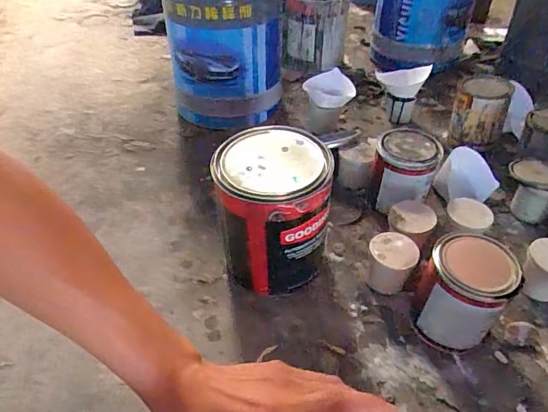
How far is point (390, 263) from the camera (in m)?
0.630
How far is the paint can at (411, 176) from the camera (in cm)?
76.9
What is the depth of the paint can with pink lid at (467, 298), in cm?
57.8
